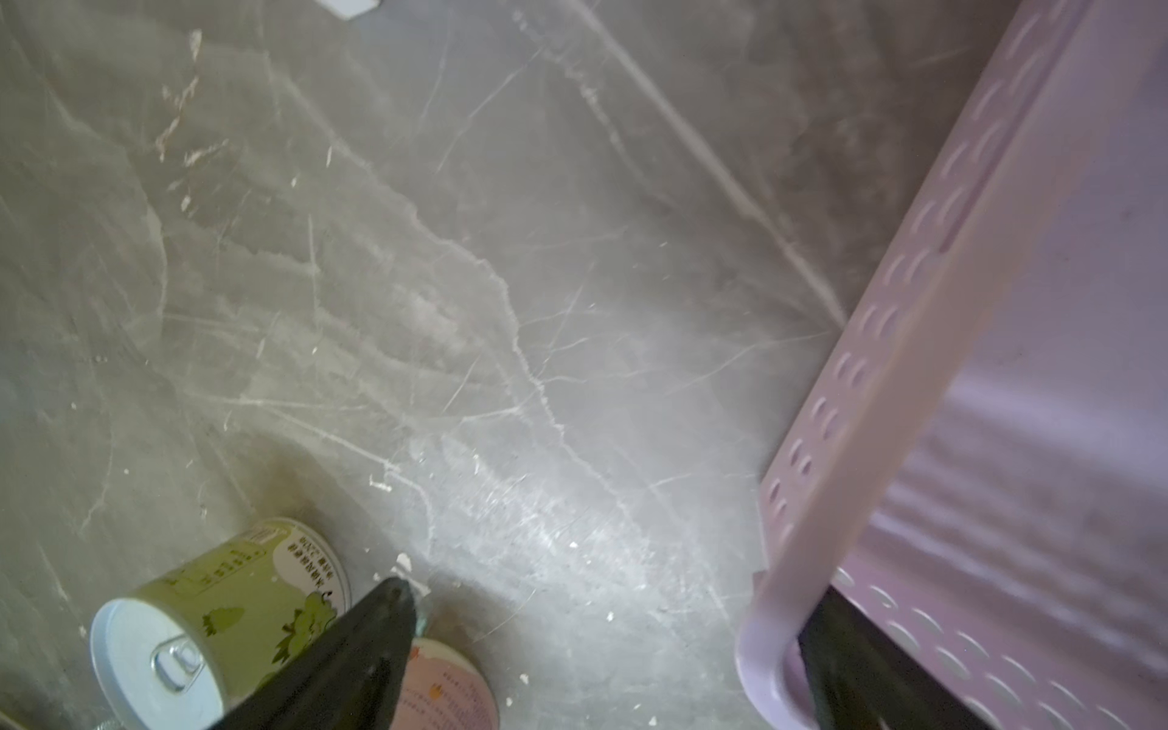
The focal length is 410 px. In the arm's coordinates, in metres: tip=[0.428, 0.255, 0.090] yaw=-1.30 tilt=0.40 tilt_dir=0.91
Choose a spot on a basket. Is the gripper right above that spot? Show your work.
Basket: pixel (967, 475)
Going straight down, the gripper lands at: (645, 467)
Error right in the picture ≈ 0.112 m
Error up in the picture ≈ 0.008 m
Picture right, in the arm's axes = (cos(yaw), sin(yaw)) = (cos(-1.30), sin(-1.30)) = (0.267, -0.964)
Picture up, in the arm's axes = (-sin(yaw), cos(yaw)) = (0.964, 0.267)
Move = error right × picture right + error up × picture up = 0.112 × (0.267, -0.964) + 0.008 × (0.964, 0.267) = (0.038, -0.106) m
Target = tip + move = (0.428, 0.255) + (0.038, -0.106) = (0.466, 0.149) m
Distance to move = √(0.038² + (-0.106)²) = 0.113 m
Lined up (within 0.02 m)? 0.113 ≥ 0.02, so no
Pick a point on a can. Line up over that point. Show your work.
Can: pixel (188, 642)
Going straight down, the gripper lands at: (645, 467)
Error right in the picture ≈ -0.183 m
Error up in the picture ≈ -0.069 m
Picture right, in the arm's axes = (cos(yaw), sin(yaw)) = (cos(-1.30), sin(-1.30)) = (0.267, -0.964)
Picture up, in the arm's axes = (-sin(yaw), cos(yaw)) = (0.964, 0.267)
Move = error right × picture right + error up × picture up = -0.183 × (0.267, -0.964) + (-0.069) × (0.964, 0.267) = (-0.115, 0.158) m
Target = tip + move = (0.428, 0.255) + (-0.115, 0.158) = (0.313, 0.413) m
Distance to move = √((-0.115)² + 0.158²) = 0.195 m
Lined up before the move (within 0.02 m)? 0.195 ≥ 0.02, so no
